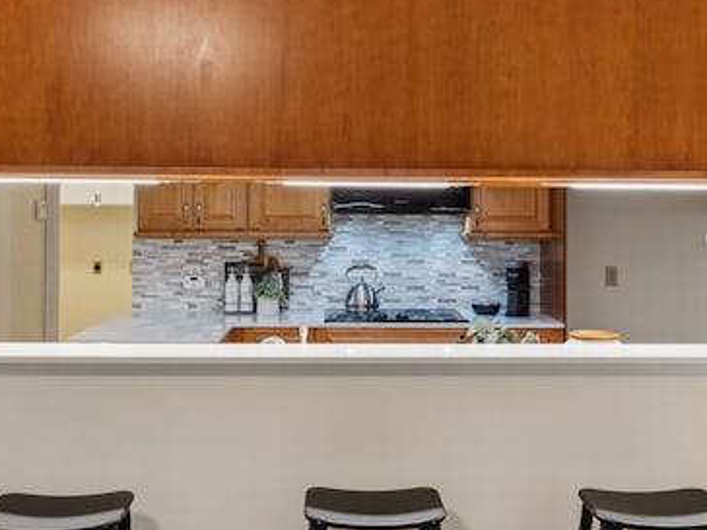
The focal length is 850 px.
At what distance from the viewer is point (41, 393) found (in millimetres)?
2400

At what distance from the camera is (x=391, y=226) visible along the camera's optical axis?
5.45 m

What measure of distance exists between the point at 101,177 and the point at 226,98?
1.37 feet

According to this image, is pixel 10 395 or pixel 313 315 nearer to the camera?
pixel 10 395

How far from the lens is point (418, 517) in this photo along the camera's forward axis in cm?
209

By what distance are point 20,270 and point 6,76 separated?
3.33 metres

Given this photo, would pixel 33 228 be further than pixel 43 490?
Yes

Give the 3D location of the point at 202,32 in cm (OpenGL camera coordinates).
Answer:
(-43, 67, -242)

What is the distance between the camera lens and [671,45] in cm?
242

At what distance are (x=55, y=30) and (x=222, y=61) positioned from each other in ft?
1.57

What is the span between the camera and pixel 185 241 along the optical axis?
547 centimetres

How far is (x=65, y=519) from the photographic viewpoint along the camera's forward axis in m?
2.09

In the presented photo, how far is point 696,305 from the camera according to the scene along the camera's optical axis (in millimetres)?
5426

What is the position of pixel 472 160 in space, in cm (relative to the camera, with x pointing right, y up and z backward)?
(35, 30, -245)

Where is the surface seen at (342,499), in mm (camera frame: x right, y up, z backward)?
(-26, -592, -2195)

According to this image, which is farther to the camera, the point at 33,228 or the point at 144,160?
the point at 33,228

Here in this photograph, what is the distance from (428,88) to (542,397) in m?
0.94

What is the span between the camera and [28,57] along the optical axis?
2420 mm

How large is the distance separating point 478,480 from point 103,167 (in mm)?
1375

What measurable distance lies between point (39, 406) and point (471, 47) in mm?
1575

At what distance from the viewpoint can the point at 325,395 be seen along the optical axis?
2.41 meters
